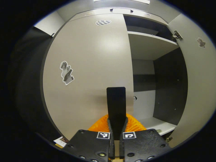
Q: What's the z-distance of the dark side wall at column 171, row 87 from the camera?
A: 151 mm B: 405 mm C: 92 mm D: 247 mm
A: D: 247 mm
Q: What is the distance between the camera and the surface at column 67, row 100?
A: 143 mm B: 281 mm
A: A: 143 mm
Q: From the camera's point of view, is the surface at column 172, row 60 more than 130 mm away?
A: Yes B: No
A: A: Yes
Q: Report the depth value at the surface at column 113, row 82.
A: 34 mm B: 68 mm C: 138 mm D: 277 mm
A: C: 138 mm
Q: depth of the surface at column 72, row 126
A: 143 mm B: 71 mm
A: A: 143 mm
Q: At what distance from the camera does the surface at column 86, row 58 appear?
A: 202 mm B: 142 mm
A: B: 142 mm
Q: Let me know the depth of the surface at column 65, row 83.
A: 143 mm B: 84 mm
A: A: 143 mm
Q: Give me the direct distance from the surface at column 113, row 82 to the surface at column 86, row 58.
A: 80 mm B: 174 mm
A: A: 80 mm
